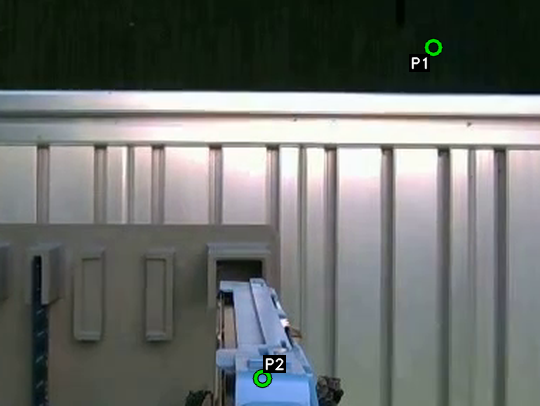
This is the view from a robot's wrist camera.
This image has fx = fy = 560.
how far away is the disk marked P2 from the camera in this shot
Approximately 13.8 centimetres.
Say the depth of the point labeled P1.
Approximately 123.5 centimetres.
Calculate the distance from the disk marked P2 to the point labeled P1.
approx 121.7 centimetres
